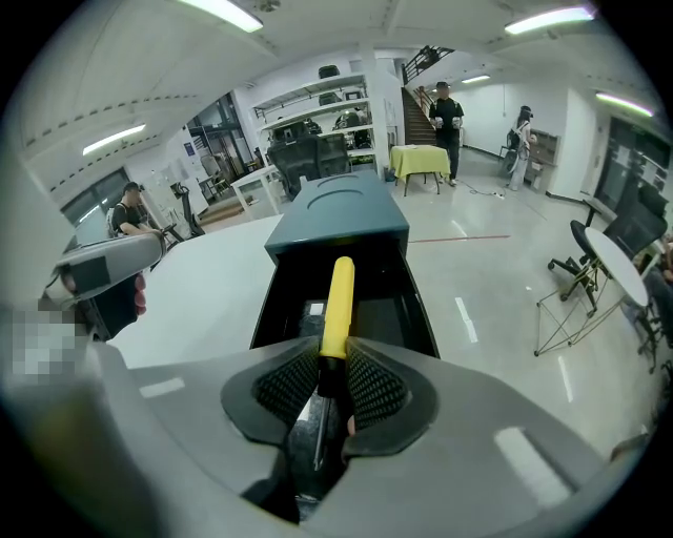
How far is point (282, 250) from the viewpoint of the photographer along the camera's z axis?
163 millimetres

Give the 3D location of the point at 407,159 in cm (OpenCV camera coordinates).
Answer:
(94.2, -134.1, 172.7)

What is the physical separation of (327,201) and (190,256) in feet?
1.50

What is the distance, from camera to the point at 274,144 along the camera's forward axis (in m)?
1.25

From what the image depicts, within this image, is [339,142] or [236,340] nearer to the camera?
[236,340]

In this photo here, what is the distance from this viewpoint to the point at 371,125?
6.745 ft

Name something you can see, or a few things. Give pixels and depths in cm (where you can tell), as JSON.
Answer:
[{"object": "open black drawer", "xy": [385, 315]}, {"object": "yellow-handled screwdriver", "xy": [338, 296], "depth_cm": 11.9}]

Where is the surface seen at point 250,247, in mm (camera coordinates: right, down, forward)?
(-188, -35, 333)

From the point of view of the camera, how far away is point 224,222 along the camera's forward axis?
305.3cm

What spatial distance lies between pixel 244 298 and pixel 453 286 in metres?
1.30

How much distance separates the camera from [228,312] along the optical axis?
215 mm

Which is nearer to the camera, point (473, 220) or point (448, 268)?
point (448, 268)

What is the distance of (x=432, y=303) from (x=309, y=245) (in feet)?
3.66

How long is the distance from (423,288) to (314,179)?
1477 millimetres

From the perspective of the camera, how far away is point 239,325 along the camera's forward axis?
0.20 metres

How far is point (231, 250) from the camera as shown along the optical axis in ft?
1.13

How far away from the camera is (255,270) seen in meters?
0.27

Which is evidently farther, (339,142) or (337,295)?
(339,142)
